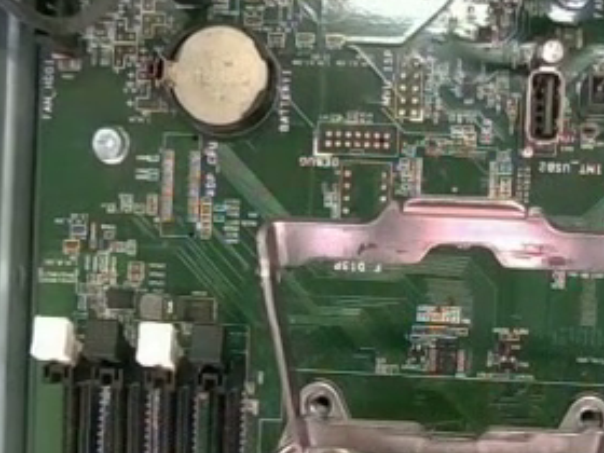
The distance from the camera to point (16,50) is 19 centimetres.
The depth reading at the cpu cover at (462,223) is 17 centimetres.
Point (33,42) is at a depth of 19 centimetres.
